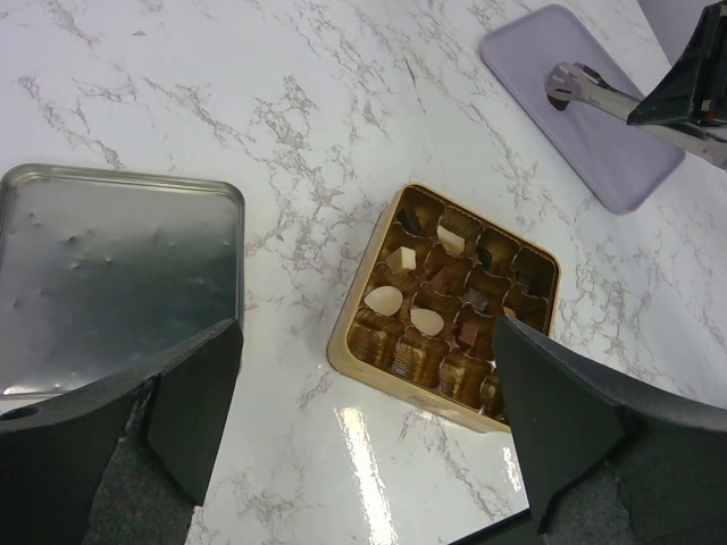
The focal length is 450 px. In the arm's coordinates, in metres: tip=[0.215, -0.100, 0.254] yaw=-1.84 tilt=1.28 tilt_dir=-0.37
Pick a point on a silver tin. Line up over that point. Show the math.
Silver tin: pixel (114, 273)
Spot straight below the gripper: (276, 402)
Error right in the picture ≈ -0.138 m
Error up in the picture ≈ 0.096 m
Picture right, in the arm's axes = (cos(yaw), sin(yaw)) = (cos(-1.84), sin(-1.84)) = (-0.266, -0.964)
Picture up, in the arm's axes = (-sin(yaw), cos(yaw)) = (0.964, -0.266)
Move = error right × picture right + error up × picture up = -0.138 × (-0.266, -0.964) + 0.096 × (0.964, -0.266) = (0.129, 0.107) m
Target = tip + move = (0.215, -0.100) + (0.129, 0.107) = (0.344, 0.007) m
Length of the move = √(0.129² + 0.107²) = 0.168 m
Lined up before moving (within 0.02 m)? 0.168 ≥ 0.02, so no
